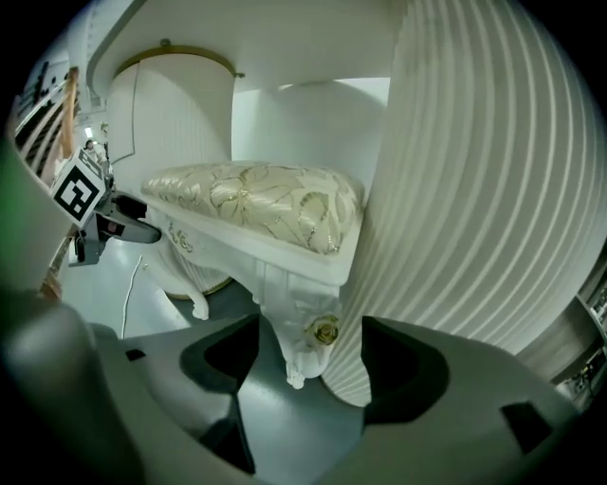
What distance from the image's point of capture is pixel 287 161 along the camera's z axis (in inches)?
18.47

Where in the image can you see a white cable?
[131,286]

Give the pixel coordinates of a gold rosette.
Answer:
(326,330)

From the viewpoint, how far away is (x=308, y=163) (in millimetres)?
446

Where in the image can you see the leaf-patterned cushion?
(248, 200)
